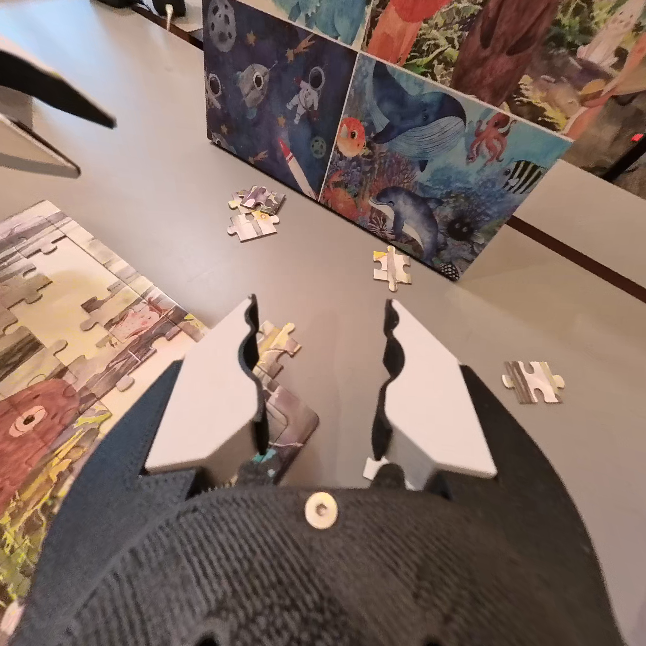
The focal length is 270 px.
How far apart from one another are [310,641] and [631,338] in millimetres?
330

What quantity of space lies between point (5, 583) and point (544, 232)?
1.533 feet

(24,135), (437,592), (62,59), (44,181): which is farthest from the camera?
(62,59)

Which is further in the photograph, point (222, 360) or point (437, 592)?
point (222, 360)

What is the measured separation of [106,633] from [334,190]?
0.906 feet

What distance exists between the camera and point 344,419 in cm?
17.8

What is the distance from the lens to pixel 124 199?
24.8 cm

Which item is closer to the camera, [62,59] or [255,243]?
[255,243]

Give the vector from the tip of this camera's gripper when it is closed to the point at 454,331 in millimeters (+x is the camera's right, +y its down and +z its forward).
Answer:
(106, 21, 65)

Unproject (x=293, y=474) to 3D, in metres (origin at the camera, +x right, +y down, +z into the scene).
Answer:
(-0.018, 0.090, 0.160)

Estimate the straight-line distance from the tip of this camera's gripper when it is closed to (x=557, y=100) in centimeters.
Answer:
17.5

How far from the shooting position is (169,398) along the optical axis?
0.076m

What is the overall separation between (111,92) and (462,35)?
1.271ft

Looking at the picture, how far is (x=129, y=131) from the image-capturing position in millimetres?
294

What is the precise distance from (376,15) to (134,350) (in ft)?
0.896

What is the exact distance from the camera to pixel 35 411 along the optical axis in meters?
0.161

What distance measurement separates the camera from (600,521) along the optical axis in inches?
6.50

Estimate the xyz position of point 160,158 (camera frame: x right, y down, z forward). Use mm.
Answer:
(-167, -169, 279)

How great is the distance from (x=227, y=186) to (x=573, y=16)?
260mm

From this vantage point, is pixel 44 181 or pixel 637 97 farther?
pixel 637 97

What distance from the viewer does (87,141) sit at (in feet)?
0.916

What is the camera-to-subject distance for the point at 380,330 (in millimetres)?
212

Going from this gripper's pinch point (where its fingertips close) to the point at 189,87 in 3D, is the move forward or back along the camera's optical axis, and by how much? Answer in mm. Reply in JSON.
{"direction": "forward", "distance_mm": 195}

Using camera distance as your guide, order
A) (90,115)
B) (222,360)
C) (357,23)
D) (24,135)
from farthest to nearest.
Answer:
1. (357,23)
2. (90,115)
3. (24,135)
4. (222,360)

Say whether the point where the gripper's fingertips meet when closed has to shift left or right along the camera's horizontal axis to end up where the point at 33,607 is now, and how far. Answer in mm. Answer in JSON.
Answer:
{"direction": "left", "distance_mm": 45}

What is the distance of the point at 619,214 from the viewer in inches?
12.30

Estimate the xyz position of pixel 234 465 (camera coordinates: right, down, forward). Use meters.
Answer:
(-0.022, 0.036, 0.068)
